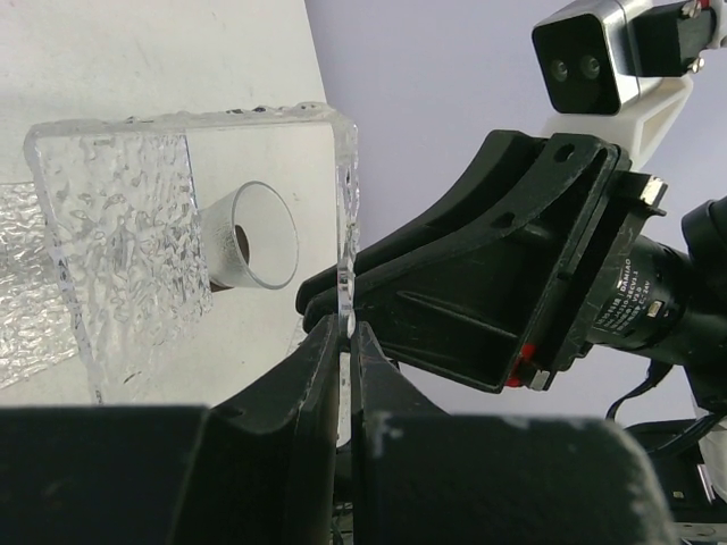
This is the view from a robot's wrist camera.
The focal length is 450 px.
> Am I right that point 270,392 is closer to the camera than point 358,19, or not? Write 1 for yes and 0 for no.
1
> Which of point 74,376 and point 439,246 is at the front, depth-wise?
Point 439,246.
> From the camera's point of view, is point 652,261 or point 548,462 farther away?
Point 652,261.
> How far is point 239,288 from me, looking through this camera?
~47.1cm.
